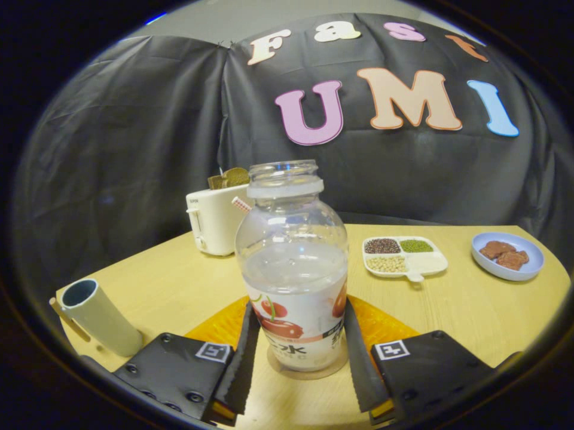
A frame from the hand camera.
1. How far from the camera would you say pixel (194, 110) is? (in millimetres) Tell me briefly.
The estimated depth of pixel (194, 110) from the camera is 865 mm.
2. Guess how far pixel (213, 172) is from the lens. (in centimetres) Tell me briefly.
Along the camera's viewing axis, pixel (213, 172) is 102.8 cm out.
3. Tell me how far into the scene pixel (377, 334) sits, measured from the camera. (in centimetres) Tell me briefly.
The camera is separated from pixel (377, 334) by 7.8 cm.
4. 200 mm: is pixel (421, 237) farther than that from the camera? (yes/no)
Yes
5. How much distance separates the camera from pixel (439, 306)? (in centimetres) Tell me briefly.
From where the picture was taken, pixel (439, 306) is about 16.3 cm away.
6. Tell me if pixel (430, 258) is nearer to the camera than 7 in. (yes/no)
No
